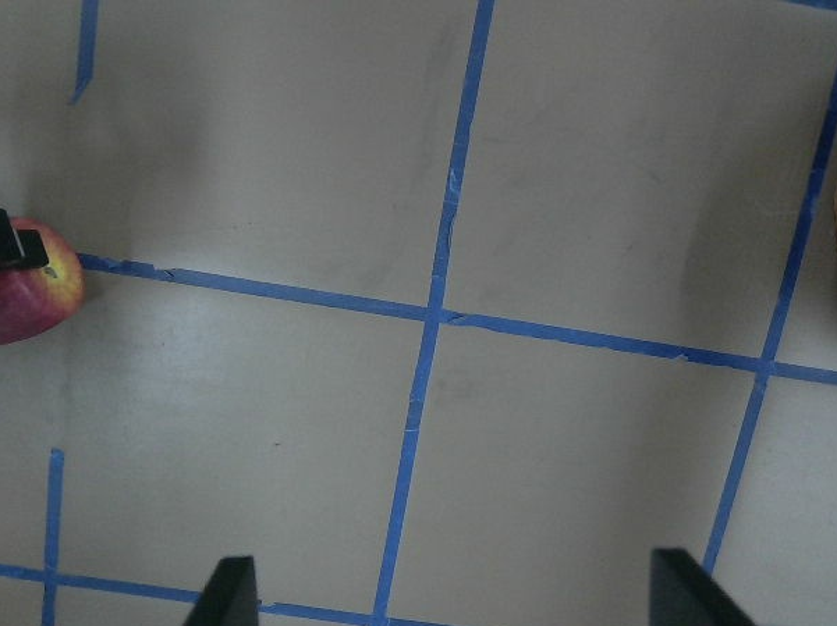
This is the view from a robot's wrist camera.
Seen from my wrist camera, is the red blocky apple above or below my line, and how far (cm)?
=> up 5 cm
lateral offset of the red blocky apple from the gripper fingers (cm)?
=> left 24 cm
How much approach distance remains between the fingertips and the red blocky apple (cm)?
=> 22 cm
